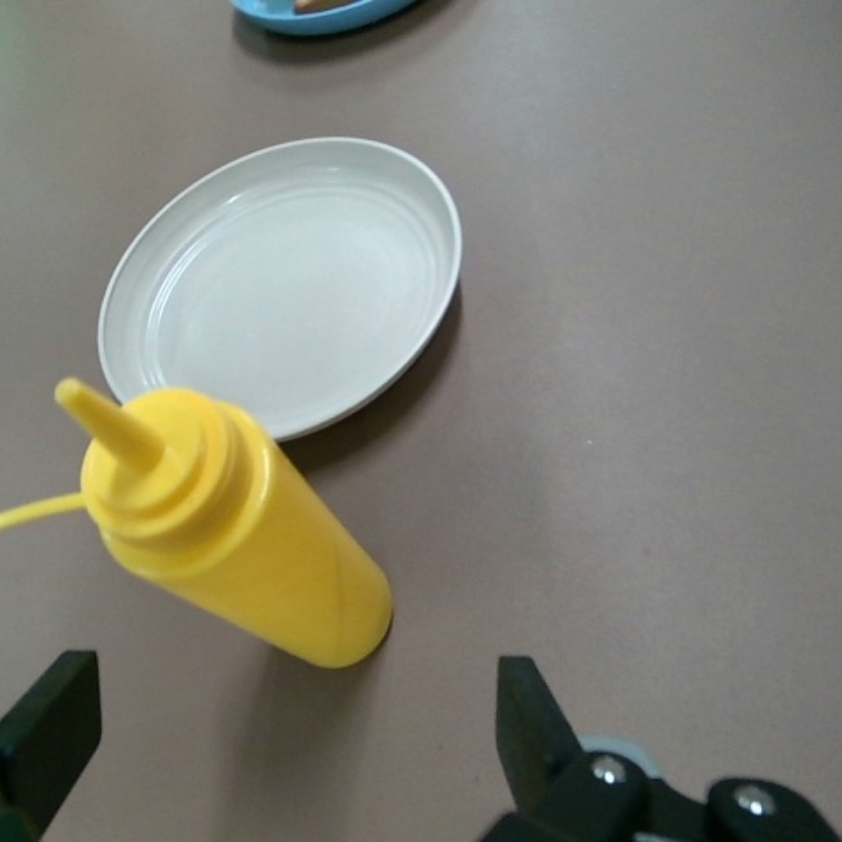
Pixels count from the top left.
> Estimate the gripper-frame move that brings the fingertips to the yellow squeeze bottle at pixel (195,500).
Left: 23 millimeters / up: 45 millimeters / back: 13 millimeters
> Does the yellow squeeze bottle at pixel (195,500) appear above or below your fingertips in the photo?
Above
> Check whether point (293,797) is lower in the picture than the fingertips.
Yes
